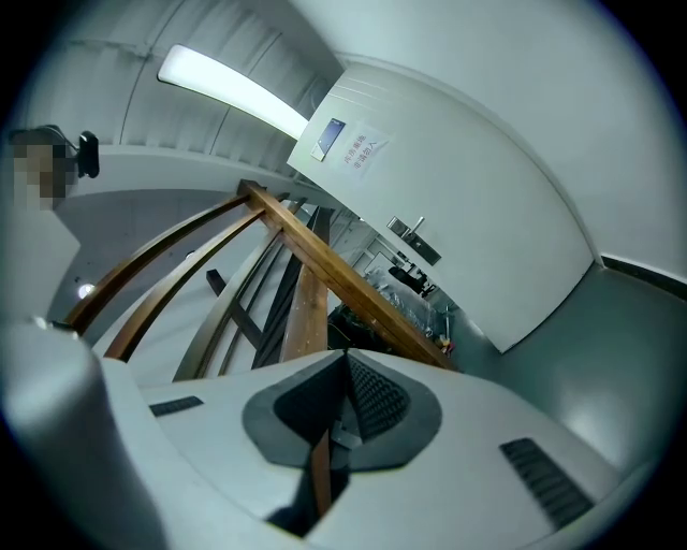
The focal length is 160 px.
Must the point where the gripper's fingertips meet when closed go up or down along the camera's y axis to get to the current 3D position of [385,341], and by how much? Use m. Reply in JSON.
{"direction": "down", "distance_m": 0.383}

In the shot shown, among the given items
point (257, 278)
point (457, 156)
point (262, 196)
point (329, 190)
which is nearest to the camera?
point (457, 156)

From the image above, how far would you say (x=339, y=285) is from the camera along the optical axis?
101.6 centimetres

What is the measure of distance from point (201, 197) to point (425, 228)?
230.4cm

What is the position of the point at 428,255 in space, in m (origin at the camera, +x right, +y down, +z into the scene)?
(0.466, -0.100, 0.843)

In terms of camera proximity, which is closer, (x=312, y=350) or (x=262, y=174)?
(x=312, y=350)

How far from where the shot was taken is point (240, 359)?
1541 mm

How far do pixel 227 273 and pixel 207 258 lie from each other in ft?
6.199

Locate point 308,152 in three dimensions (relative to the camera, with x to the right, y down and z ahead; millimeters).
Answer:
(-252, -835, 953)

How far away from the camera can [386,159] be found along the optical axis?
0.784 meters

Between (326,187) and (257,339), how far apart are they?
5.926 ft

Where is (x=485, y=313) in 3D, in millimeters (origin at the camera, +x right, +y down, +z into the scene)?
(840, 240, 778)

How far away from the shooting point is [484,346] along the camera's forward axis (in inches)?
38.63

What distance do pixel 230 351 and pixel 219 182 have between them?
68.23 inches

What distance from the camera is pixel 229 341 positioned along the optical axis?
5.222 feet

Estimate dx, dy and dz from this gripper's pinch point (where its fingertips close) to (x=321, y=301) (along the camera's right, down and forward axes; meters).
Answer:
(-0.132, 0.112, 0.827)

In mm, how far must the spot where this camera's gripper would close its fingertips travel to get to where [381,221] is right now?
898

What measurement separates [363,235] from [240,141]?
11.366 ft

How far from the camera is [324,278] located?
41.29 inches

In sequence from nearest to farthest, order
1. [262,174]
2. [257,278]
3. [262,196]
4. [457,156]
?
[457,156], [262,196], [262,174], [257,278]

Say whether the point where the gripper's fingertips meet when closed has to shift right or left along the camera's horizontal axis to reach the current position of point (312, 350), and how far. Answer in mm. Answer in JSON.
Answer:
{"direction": "left", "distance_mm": 134}

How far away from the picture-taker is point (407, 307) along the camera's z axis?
148.0cm

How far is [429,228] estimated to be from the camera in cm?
80.4

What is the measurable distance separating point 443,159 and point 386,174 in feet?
1.042

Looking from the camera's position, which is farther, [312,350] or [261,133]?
[261,133]

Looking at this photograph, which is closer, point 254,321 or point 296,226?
point 296,226

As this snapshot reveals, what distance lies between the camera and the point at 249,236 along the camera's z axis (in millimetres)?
2905
